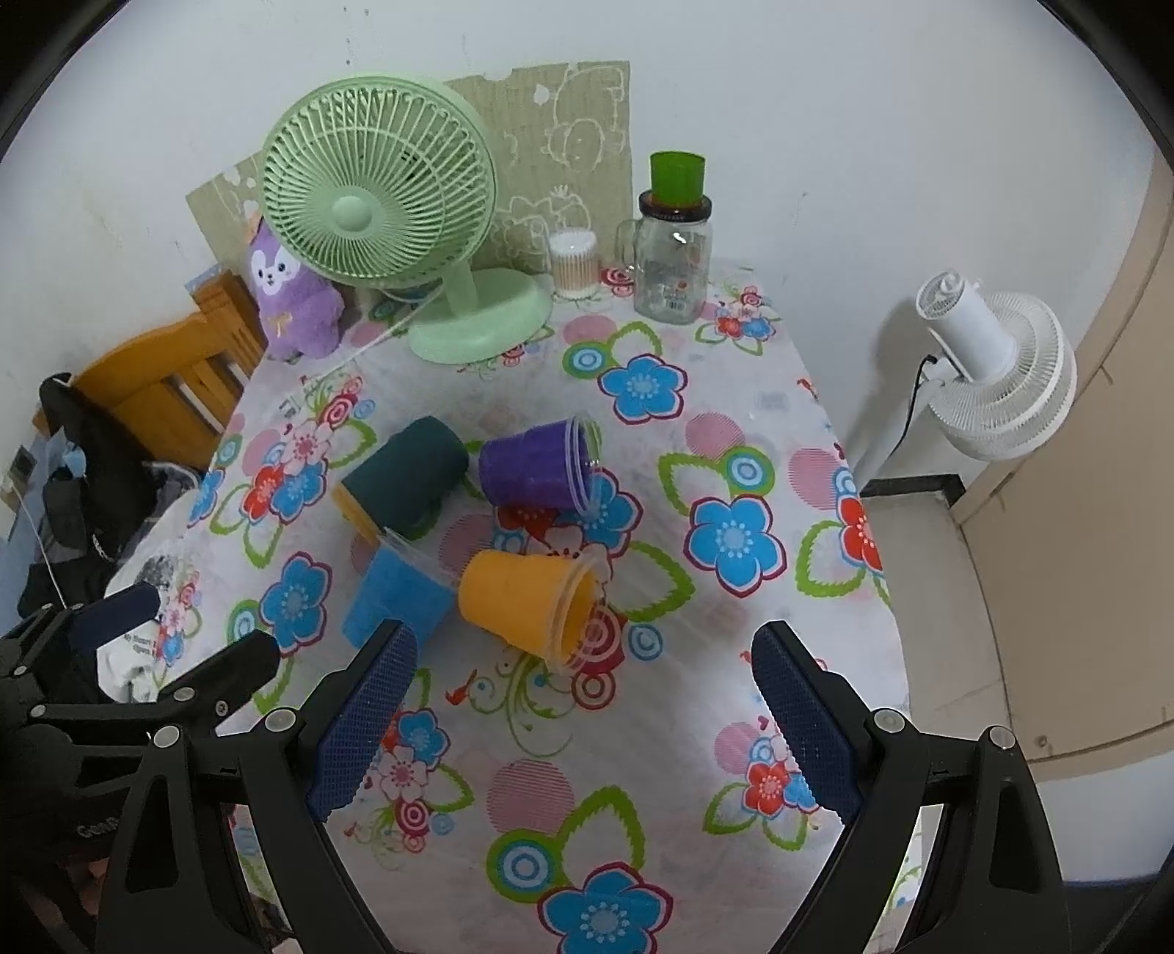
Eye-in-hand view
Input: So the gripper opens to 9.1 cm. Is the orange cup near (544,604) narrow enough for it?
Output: Yes
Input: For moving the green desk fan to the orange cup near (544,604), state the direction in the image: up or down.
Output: down
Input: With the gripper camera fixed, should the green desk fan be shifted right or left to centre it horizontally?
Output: right
